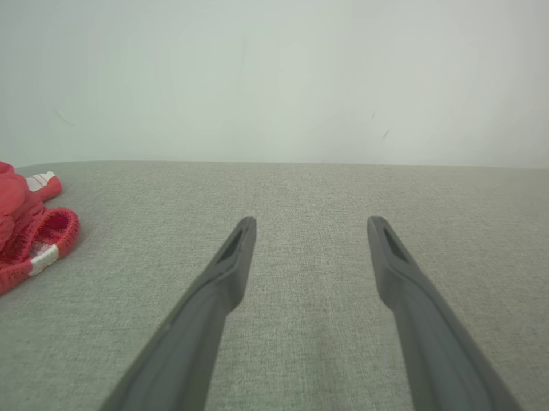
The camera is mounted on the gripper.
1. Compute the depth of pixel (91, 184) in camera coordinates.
0.329 m.
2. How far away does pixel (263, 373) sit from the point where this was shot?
0.145 m.
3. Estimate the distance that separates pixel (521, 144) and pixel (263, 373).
0.716 m.
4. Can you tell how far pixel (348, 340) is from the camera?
0.156 m.
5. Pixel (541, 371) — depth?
0.134 m.
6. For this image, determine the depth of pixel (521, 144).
0.538 m.
